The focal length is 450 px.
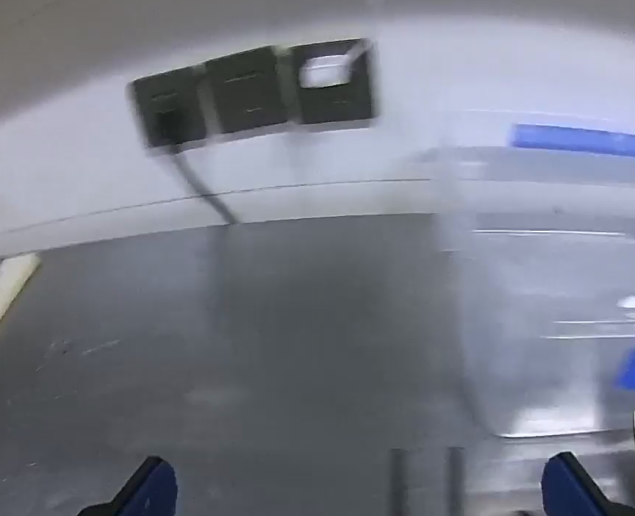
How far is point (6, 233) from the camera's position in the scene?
2.064ft

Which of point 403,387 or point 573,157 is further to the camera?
point 573,157

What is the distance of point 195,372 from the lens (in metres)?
0.401

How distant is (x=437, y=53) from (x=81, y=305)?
1.706 feet

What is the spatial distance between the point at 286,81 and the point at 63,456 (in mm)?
430

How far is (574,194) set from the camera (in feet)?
1.539

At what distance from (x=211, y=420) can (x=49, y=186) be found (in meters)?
0.447

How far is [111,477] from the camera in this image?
32.0 cm

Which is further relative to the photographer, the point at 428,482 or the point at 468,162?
the point at 468,162

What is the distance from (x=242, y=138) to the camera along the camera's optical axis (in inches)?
19.74

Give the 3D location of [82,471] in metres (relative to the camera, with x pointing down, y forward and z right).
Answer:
(0.177, 0.329, -0.214)

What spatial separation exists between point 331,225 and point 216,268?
0.149m

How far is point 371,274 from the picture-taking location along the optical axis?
46.3 cm

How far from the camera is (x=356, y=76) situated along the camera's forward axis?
43.6 cm

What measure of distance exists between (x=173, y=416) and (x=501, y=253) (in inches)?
14.27

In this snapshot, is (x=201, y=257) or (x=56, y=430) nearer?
(x=56, y=430)

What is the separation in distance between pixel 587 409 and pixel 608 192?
0.323 m

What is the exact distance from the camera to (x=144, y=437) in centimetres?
34.9

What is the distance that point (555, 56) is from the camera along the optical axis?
384 millimetres

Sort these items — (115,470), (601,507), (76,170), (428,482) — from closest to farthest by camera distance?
(601,507)
(428,482)
(115,470)
(76,170)

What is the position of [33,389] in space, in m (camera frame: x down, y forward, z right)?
(0.134, 0.433, -0.333)

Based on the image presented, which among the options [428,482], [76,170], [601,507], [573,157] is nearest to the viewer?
[601,507]

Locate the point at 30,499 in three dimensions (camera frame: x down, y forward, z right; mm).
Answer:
(205, 312, -274)
